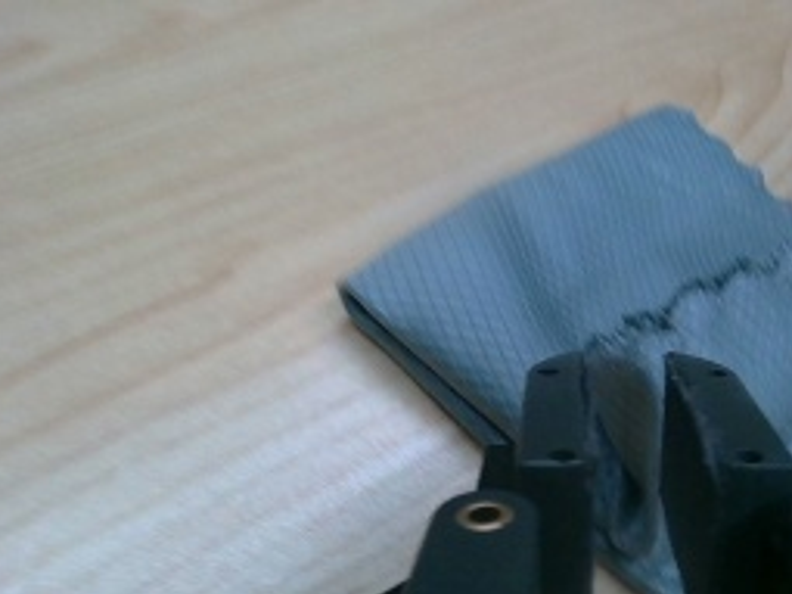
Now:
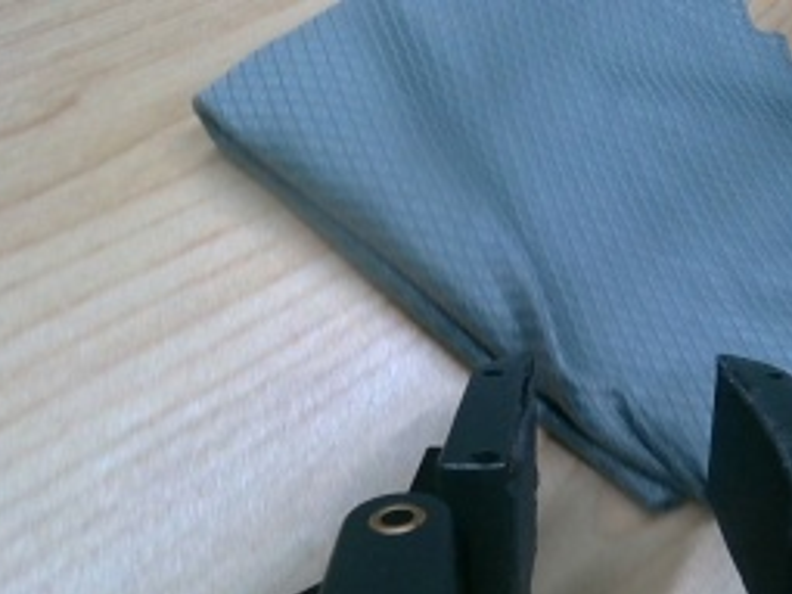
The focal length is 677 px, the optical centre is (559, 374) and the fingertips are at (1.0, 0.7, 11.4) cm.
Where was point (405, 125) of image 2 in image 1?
[525, 315]
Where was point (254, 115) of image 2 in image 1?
[398, 303]
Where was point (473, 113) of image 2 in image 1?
[570, 300]
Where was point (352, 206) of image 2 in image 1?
[482, 387]
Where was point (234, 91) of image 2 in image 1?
[380, 280]
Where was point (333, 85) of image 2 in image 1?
[466, 279]
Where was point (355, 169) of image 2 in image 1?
[486, 355]
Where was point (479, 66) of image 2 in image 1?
[576, 259]
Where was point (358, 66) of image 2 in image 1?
[485, 262]
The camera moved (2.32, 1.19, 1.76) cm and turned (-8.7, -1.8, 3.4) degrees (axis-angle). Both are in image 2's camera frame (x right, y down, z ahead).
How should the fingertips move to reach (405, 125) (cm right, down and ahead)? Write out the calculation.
Match in image 1: (525, 315)
Lens distortion: small
With the camera's turn undone = (525, 315) rotated by (8.7, 1.8, -3.4) degrees = (539, 211)
Shift in x = 539 − 405 = 134 px
Pixels from centre = 539 − 559 = -20 px
Depth = (focal length × move right − pixels from centre × move ahead) / shift = (677 × 2.32 − (-20) × 1.76) / 134 = (1570.64 − (-35.2)) / 134 = 1605.84 / 134 = 12.0 cm
Right of the camera = (x − centre x) × depth / focal length = (405 − 559) × 12.0 / 677 = -2.7 cm
Down from the camera = (y − centre y) × depth / focal length = (125 − 374) × 12.0 / 677 = -4.4 cm
Offset = (right, down, depth) − fingertips = (-2.7, -4.4, 12.0) − (1.0, 0.7, 11.4) = (-3.7, -5.1, 0.6) cm
Between the fingers? no
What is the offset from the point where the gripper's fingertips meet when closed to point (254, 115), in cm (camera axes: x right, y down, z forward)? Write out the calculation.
Match in image 1: (398, 303)
Lens distortion: small
With the camera's turn undone = (398, 303) rotated by (8.7, 1.8, -3.4) degrees = (409, 207)
Shift in x = 409 − 254 = 155 px
Pixels from centre = 409 − 559 = -150 px
Depth = (focal length × move right − pixels from centre × move ahead) / shift = (677 × 2.32 − (-150) × 1.76) / 155 = (1570.64 − (-264)) / 155 = 1834.64 / 155 = 11.8 cm
Right of the camera = (x − centre x) × depth / focal length = (254 − 559) × 11.8 / 677 = -5.3 cm
Down from the camera = (y − centre y) × depth / focal length = (115 − 374) × 11.8 / 677 = -4.5 cm
Offset = (right, down, depth) − fingertips = (-5.3, -4.5, 11.8) − (1.0, 0.7, 11.4) = (-6.3, -5.2, 0.4) cm
Between the fingers? no
